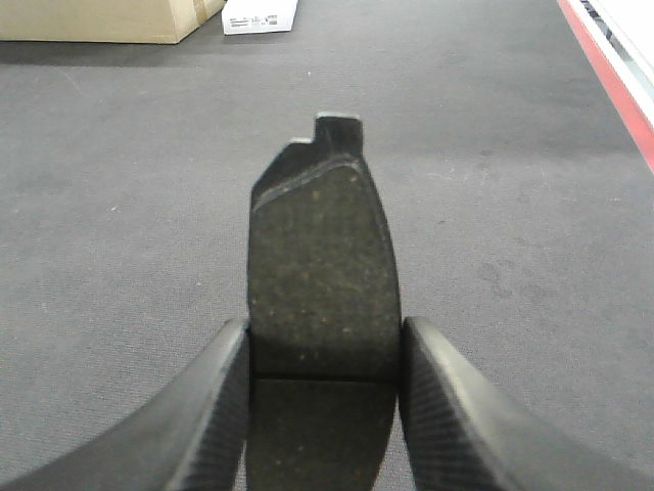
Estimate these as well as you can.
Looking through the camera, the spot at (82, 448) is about 8 cm away.
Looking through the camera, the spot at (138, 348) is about 43 cm away.
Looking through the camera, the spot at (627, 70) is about 78 cm away.
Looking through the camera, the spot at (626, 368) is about 38 cm away.
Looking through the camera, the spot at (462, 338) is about 41 cm away.
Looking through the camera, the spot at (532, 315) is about 42 cm away.
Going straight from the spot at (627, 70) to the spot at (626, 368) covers 58 cm.
